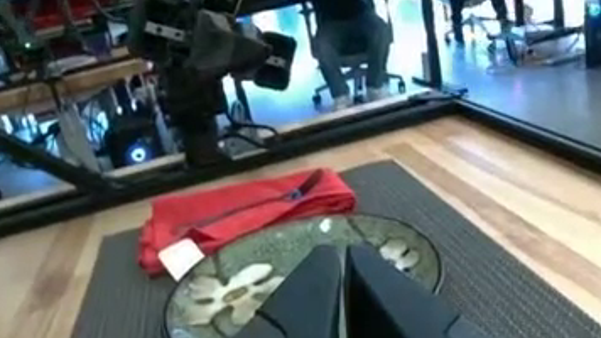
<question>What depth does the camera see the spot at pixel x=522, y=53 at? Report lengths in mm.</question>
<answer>4329 millimetres</answer>
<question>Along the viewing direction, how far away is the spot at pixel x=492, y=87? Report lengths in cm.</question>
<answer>376.9 centimetres</answer>
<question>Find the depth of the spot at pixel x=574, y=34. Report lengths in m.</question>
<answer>4.274 metres</answer>
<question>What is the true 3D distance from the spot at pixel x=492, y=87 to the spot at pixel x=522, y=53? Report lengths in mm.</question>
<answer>791 millimetres</answer>
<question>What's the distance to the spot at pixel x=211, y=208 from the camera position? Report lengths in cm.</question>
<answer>62.4 centimetres</answer>
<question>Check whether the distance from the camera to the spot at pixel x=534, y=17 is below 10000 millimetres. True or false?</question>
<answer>True</answer>
